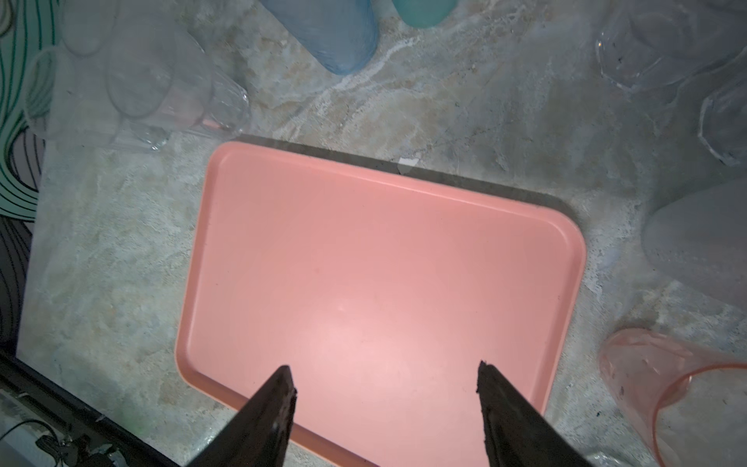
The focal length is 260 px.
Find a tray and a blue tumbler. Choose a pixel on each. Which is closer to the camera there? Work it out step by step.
Tray: pixel (374, 279), depth ≈ 25.8 cm
Blue tumbler: pixel (333, 26), depth ≈ 20.9 cm
Depths: 20.9 < 25.8
Closer: blue tumbler
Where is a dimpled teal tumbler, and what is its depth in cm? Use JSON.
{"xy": [416, 15], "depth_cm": 23.7}
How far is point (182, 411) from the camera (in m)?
0.322
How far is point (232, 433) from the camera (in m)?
0.065
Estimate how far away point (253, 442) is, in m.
0.068
